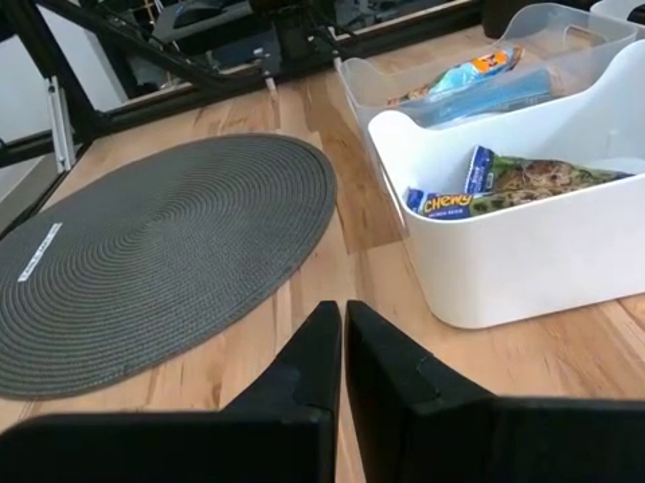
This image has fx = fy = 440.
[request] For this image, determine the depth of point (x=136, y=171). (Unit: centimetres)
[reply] 54.5 cm
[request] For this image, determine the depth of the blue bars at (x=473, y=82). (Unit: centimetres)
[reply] 38.2 cm
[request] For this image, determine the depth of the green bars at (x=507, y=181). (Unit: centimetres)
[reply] 30.1 cm
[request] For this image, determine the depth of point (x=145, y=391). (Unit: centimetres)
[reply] 25.5 cm
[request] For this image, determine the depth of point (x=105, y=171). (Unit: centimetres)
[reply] 58.6 cm
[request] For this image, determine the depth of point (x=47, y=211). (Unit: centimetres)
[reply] 51.2 cm
